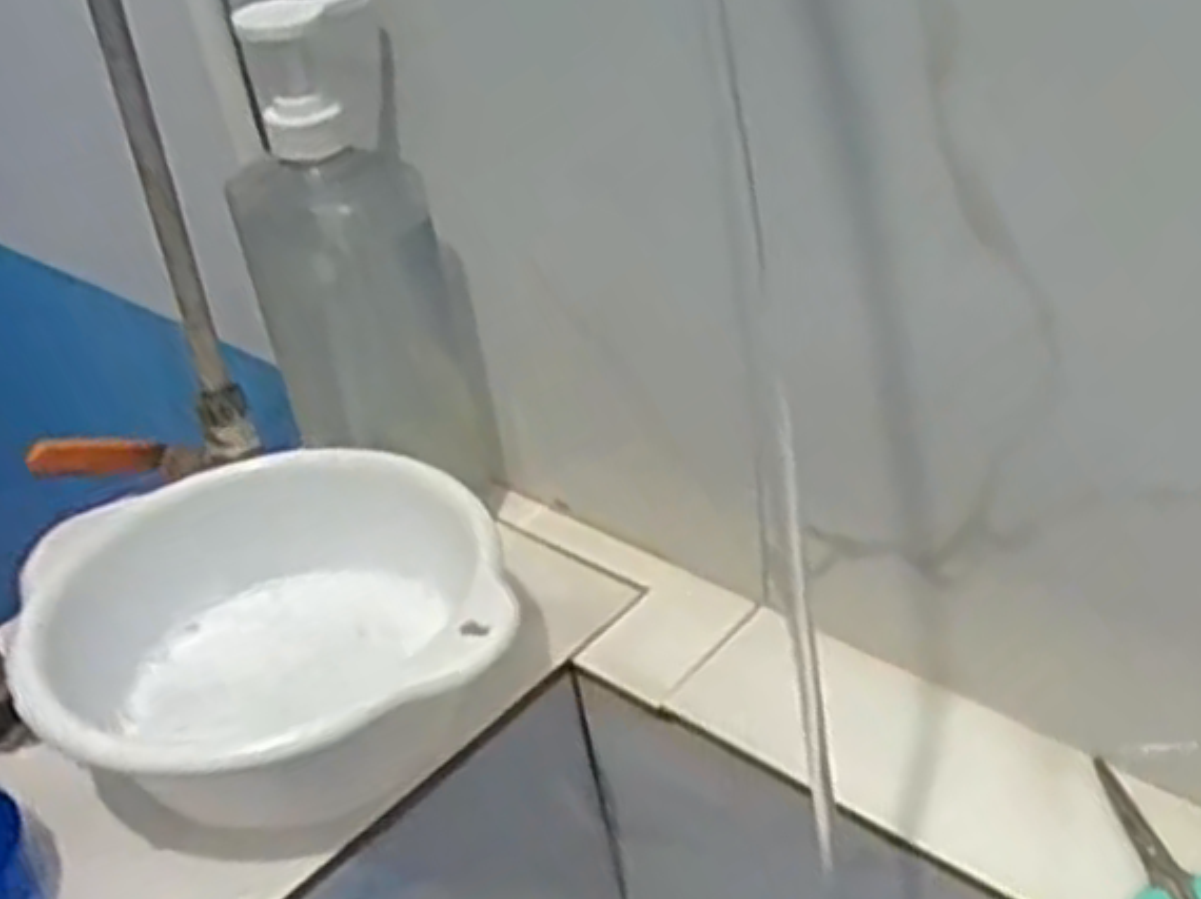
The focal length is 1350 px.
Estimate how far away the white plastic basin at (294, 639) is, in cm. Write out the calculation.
Edge pixels: (10, 639), (514, 639)
Physical size ≈ 23.2 cm
Size in pixels = 514 - 10 = 504 px
Distance = focal length * physical size / size in pixels = 1350 * 23.2 / 504 = 62.1 cm
